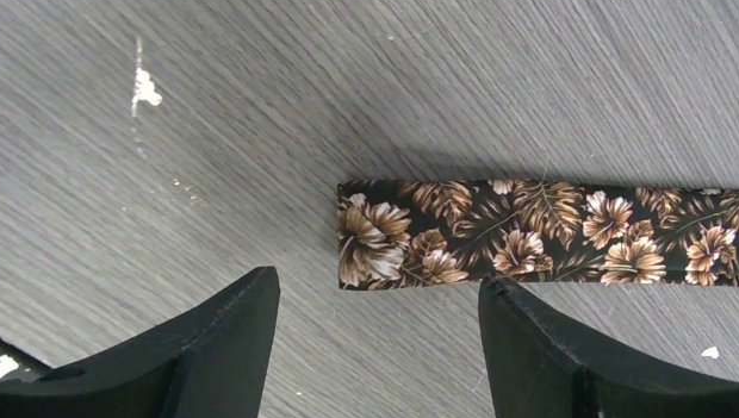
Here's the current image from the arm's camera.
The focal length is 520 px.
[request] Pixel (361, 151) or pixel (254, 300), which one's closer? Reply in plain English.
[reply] Of pixel (254, 300) and pixel (361, 151), the shallower in depth is pixel (254, 300).
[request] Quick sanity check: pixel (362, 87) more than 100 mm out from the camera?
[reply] yes
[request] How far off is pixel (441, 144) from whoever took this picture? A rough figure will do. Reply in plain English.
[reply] The camera depth at pixel (441, 144) is 185 mm.
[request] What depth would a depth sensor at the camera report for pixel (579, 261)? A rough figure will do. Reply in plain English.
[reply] From the lens, pixel (579, 261) is about 198 mm away.
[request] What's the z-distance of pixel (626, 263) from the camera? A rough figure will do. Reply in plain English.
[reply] The depth of pixel (626, 263) is 204 mm.
